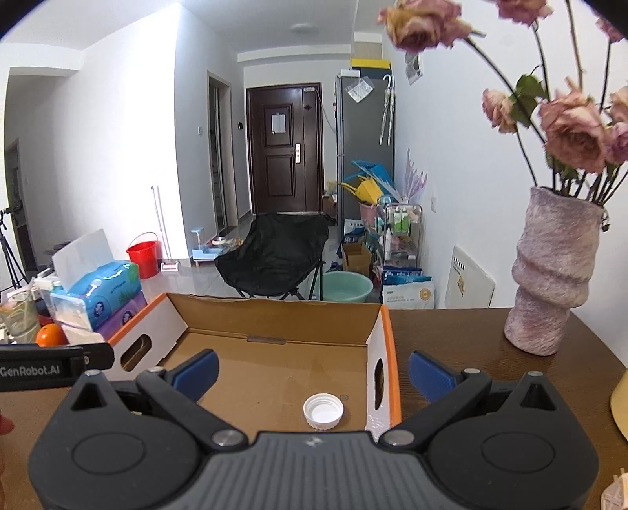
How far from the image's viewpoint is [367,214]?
2513 millimetres

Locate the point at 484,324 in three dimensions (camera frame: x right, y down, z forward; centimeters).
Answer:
(28.7, 7.0, 43.4)

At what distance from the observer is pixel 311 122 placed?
3977 millimetres

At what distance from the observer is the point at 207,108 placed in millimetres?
2731

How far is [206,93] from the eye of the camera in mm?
2614

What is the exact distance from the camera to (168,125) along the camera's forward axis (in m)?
2.084

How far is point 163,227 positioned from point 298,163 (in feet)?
8.230

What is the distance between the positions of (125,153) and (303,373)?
2.907 metres

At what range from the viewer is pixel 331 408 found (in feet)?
0.940

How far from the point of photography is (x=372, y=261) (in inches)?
83.40

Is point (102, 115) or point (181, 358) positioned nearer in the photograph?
point (181, 358)

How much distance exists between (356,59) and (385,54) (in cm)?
44.6

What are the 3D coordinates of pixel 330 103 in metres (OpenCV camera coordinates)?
(0.221, -2.706, 3.805)

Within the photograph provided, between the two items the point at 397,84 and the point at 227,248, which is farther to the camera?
the point at 227,248

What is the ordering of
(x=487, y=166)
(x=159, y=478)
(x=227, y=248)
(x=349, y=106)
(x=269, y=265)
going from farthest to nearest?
(x=227, y=248), (x=349, y=106), (x=269, y=265), (x=487, y=166), (x=159, y=478)

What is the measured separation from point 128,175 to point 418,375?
3.038 meters

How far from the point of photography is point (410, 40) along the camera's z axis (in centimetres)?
16.2

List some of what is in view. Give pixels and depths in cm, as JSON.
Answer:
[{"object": "vase", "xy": [550, 275], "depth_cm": 29.4}, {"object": "white bottle cap", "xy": [323, 411], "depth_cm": 28.5}]
